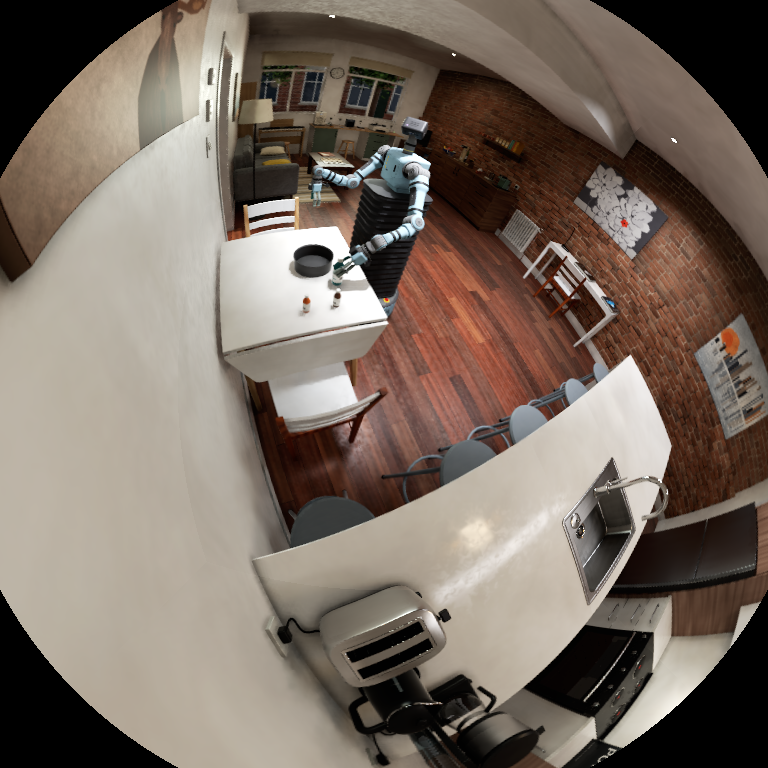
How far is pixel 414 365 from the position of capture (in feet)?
6.778

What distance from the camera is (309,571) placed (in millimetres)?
536

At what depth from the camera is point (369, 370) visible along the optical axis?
1942 mm

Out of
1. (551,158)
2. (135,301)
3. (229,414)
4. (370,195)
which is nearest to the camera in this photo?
(135,301)

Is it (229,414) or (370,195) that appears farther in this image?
(370,195)

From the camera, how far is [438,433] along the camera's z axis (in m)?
1.842

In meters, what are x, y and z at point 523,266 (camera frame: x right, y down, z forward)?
(2.290, -1.929, 3.594)

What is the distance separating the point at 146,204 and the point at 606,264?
4.264 meters

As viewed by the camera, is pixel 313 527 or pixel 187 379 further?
pixel 313 527

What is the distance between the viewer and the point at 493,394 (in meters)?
2.141

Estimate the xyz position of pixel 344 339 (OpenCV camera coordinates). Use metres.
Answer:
(-0.179, -0.202, 1.169)

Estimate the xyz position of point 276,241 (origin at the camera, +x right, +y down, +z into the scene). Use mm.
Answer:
(-628, -833, 1291)

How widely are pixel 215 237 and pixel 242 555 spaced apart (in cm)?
157.0

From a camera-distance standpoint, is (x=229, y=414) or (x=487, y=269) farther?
(x=487, y=269)

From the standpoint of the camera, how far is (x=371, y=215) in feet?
4.301

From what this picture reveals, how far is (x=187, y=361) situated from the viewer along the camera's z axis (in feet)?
1.743

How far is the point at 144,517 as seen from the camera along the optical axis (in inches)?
7.52

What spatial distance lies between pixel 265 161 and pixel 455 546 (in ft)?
15.834

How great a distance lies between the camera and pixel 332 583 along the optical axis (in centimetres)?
53.4

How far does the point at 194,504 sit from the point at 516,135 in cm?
564.8

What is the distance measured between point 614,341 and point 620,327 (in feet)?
0.743

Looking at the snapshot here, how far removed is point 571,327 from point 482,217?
2.253 metres

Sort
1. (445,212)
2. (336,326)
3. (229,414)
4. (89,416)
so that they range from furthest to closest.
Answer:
1. (445,212)
2. (336,326)
3. (229,414)
4. (89,416)
